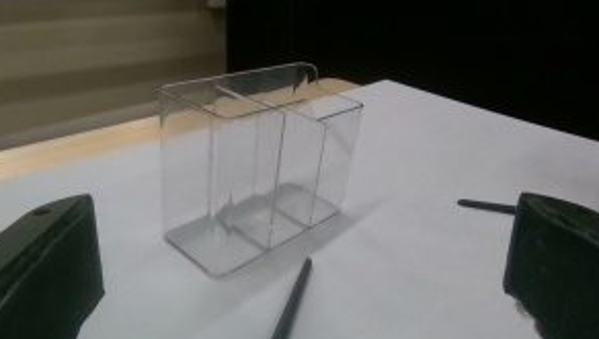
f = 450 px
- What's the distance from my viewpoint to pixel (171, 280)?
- about 25.3 centimeters
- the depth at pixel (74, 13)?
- about 141.0 centimeters
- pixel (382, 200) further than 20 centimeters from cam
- yes
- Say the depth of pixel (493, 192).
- about 41.0 centimeters
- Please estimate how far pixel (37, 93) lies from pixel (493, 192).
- about 145.9 centimeters
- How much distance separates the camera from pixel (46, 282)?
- about 6.8 centimeters
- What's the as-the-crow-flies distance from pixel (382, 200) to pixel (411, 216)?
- about 2.9 centimeters
